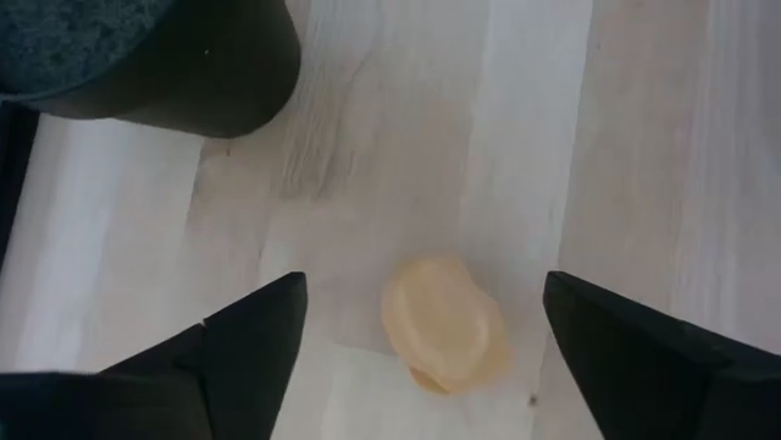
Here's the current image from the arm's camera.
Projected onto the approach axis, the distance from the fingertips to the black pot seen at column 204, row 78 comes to 4.9 centimetres.
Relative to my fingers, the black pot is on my left.
